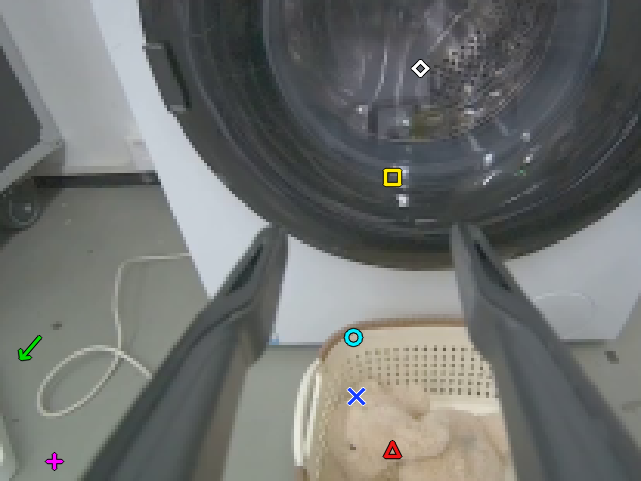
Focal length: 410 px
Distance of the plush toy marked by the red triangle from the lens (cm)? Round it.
43
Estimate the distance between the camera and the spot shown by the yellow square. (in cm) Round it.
45
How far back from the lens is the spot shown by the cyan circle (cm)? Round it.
52
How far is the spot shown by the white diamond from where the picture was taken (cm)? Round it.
40
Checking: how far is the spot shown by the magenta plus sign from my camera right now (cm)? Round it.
63
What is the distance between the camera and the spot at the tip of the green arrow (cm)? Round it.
80
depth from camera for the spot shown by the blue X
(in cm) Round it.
52
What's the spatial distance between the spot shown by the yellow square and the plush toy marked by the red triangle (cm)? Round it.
29
